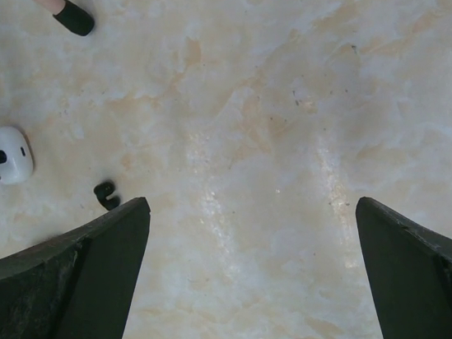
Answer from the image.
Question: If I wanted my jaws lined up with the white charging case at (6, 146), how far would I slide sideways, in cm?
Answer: 23.1 to the left

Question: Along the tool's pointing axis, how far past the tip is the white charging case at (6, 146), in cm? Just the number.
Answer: 13.6

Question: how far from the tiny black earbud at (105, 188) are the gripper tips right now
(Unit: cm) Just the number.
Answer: 20.6

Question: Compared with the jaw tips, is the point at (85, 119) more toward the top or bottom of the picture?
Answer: top

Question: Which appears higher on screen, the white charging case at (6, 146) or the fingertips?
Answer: the white charging case at (6, 146)

